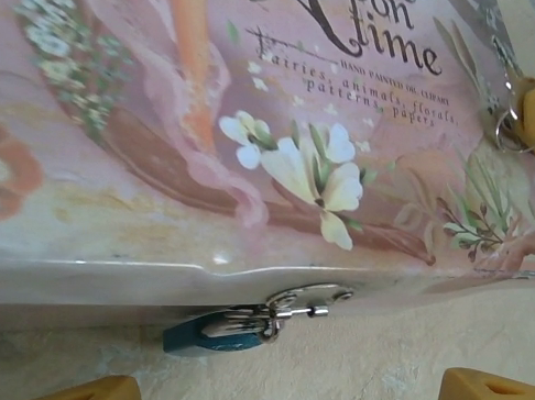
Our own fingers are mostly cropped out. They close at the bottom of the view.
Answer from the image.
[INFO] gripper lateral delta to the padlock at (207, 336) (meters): 0.021 left
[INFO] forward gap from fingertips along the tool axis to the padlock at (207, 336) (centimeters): 1.9
